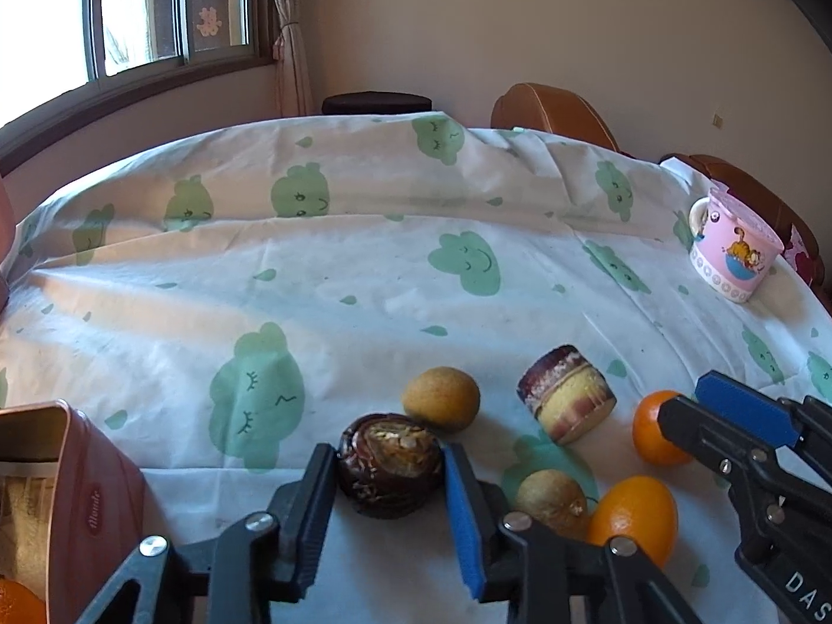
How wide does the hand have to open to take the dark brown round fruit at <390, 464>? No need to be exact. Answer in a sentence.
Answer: To grasp the dark brown round fruit at <390, 464>, the gripper must open about 33 millimetres.
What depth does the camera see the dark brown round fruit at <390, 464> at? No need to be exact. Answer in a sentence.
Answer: The camera sees the dark brown round fruit at <390, 464> at a depth of 107 millimetres.
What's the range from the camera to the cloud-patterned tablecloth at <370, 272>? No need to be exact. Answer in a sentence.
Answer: Along the camera's viewing axis, the cloud-patterned tablecloth at <370, 272> is 204 millimetres out.
